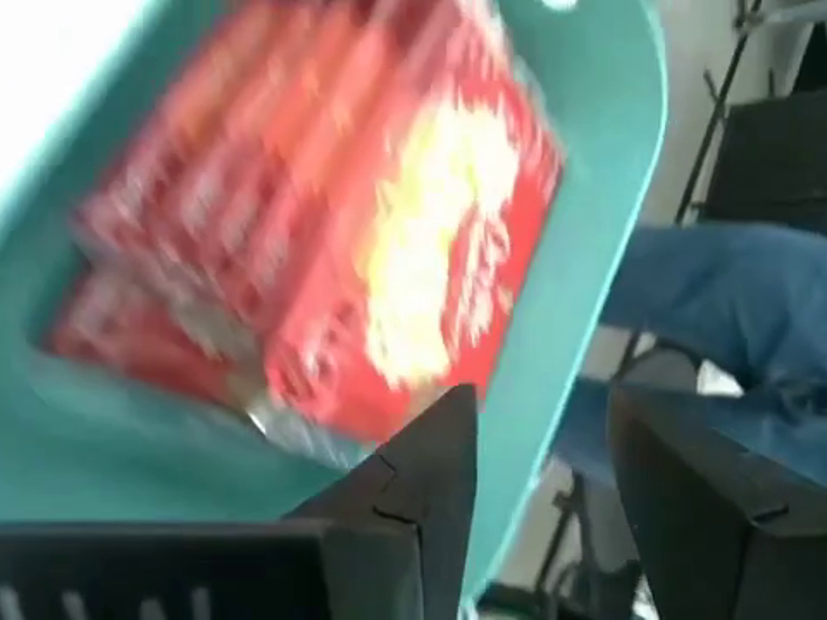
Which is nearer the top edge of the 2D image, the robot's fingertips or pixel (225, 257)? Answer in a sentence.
Pixel (225, 257) is closer to the top edge than the robot's fingertips.
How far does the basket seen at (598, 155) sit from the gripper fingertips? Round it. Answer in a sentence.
That's about 0.19 meters.
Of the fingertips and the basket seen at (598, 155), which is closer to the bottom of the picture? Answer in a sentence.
The fingertips are nearer the bottom of the picture than the basket seen at (598, 155).
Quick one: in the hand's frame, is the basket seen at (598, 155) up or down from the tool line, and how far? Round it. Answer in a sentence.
It's 0.04 meters up in the gripper's frame.
